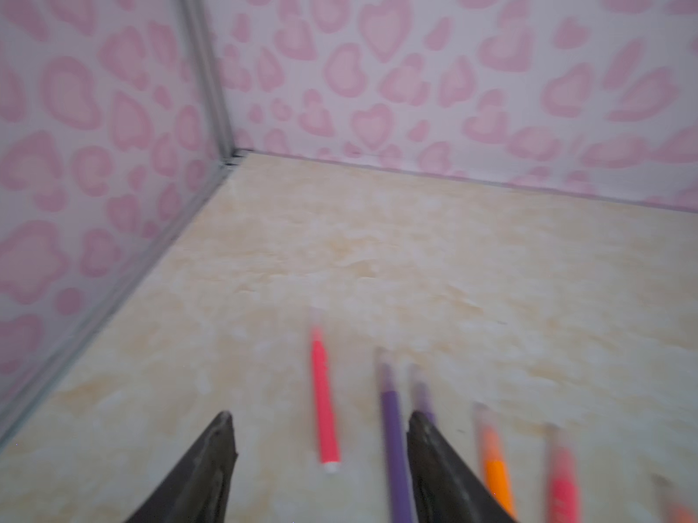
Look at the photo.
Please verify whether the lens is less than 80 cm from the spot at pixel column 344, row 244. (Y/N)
Y.
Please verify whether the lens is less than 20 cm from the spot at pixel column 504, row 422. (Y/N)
N.
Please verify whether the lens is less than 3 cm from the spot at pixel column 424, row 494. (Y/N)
N.
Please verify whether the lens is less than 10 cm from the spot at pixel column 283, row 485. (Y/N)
N.
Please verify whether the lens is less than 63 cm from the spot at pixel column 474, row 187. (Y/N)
Y.
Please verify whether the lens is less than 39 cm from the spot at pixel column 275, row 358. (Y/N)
Y.
